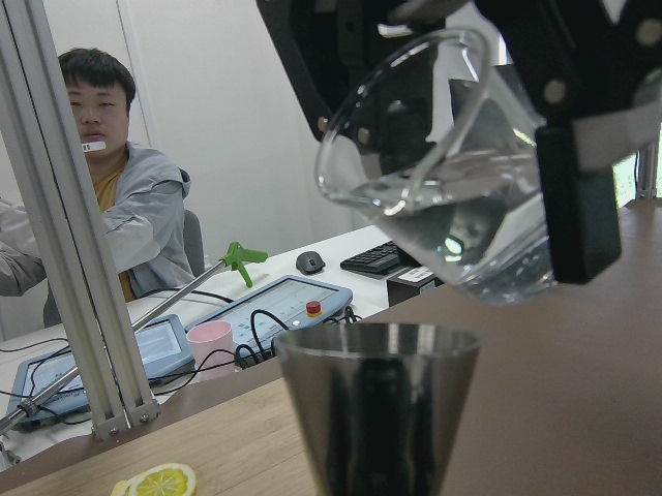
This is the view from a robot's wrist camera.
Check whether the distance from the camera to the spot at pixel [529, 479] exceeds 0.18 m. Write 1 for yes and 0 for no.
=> 1
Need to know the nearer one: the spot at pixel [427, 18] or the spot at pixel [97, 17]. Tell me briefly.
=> The spot at pixel [427, 18] is the nearer one.
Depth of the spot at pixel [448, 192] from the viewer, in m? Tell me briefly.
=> I'd say 0.139 m.
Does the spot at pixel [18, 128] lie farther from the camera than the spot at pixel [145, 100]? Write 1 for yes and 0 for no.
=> 0
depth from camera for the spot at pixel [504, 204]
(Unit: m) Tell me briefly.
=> It's 0.135 m away.
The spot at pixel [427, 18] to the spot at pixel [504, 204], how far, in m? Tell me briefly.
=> Roughly 0.063 m.
